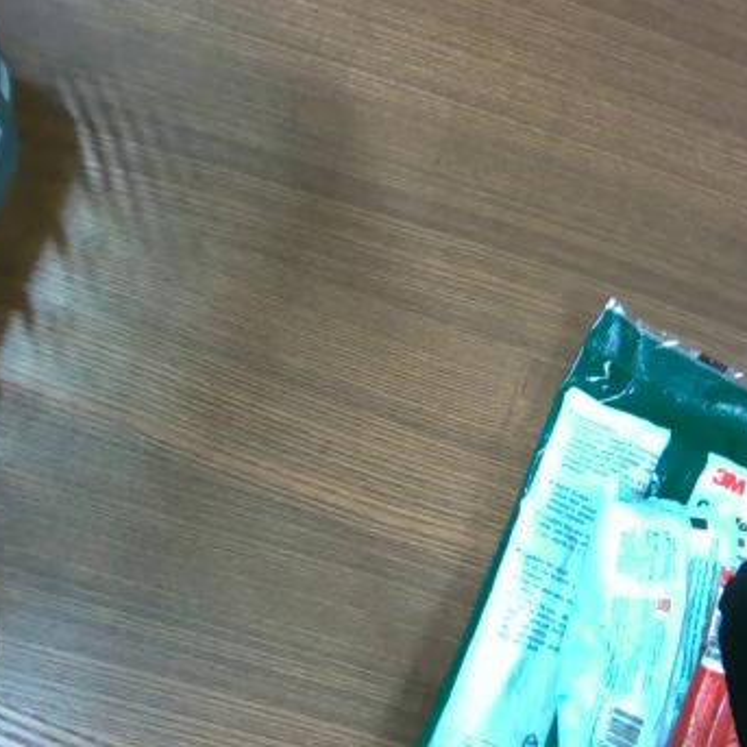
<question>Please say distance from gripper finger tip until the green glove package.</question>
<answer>Approximately 269 millimeters</answer>
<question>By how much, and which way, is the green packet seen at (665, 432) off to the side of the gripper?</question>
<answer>142 millimeters to the right</answer>
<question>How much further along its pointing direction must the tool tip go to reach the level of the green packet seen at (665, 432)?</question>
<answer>Approximately 204 millimeters</answer>
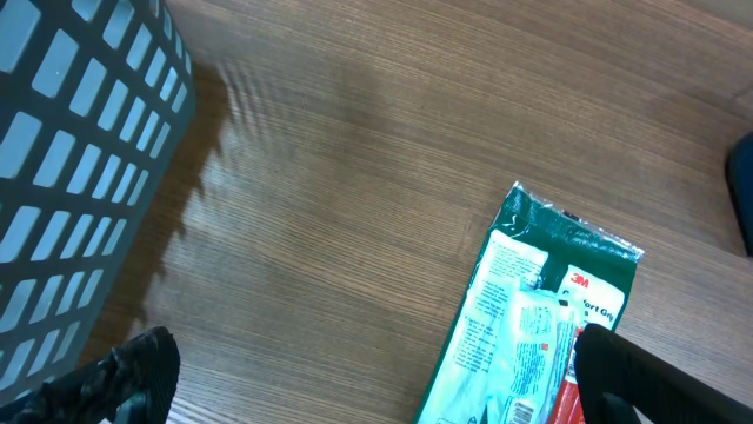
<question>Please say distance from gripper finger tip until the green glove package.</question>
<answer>Approximately 266 millimeters</answer>
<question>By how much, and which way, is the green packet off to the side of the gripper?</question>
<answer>145 millimeters to the right</answer>
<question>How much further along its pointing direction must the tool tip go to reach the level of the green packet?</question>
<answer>Approximately 204 millimeters</answer>
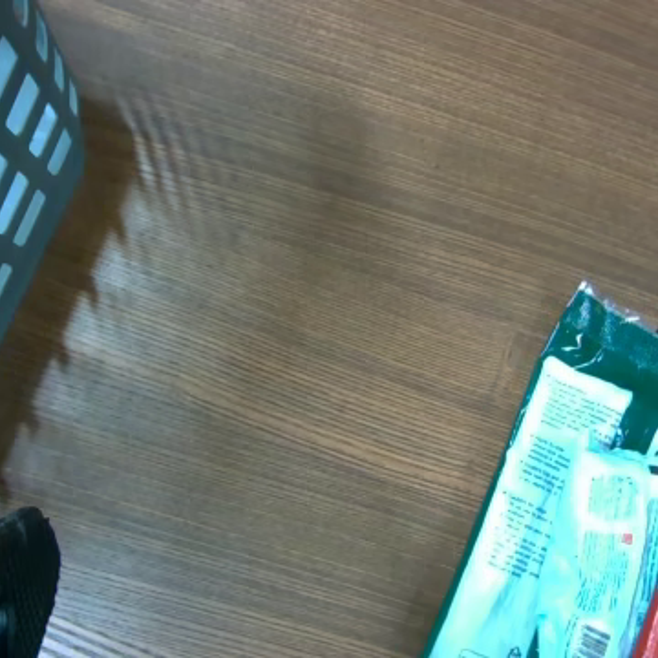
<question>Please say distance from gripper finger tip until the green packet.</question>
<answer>Approximately 269 millimeters</answer>
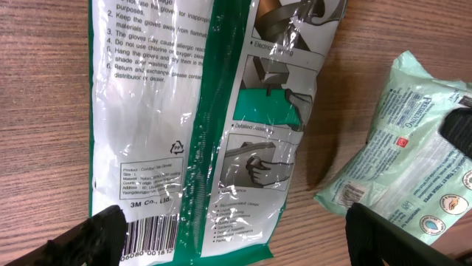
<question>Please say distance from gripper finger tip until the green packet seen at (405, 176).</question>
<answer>Approximately 126 millimeters</answer>
